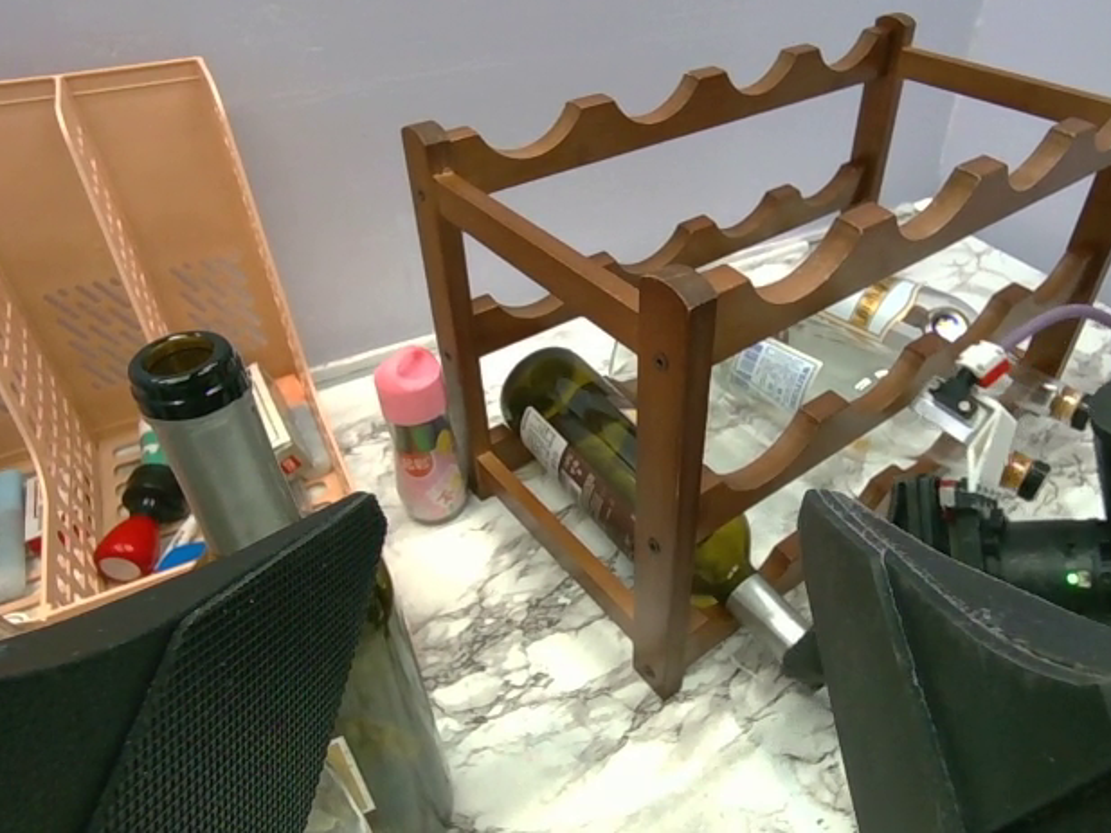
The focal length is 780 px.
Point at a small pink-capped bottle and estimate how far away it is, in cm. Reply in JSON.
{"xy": [409, 378], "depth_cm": 48.3}
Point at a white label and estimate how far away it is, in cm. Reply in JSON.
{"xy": [775, 369], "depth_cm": 58.8}
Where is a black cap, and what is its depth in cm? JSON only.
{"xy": [188, 373], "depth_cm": 20.7}
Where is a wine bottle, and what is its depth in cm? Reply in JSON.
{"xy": [564, 405], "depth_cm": 53.5}
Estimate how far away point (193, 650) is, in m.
0.083
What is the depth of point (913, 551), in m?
0.110
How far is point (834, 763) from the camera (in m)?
0.421
